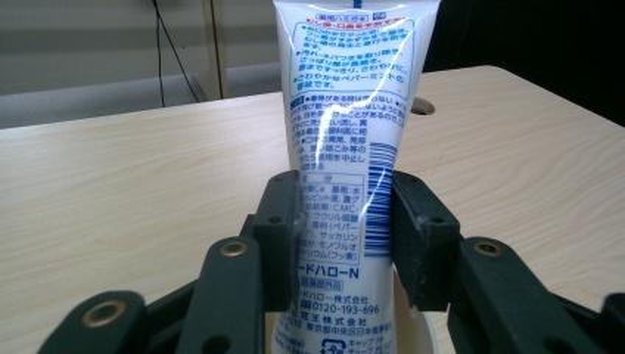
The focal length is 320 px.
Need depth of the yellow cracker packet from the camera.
Not in this picture.
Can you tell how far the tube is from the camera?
Around 8.5 centimetres.
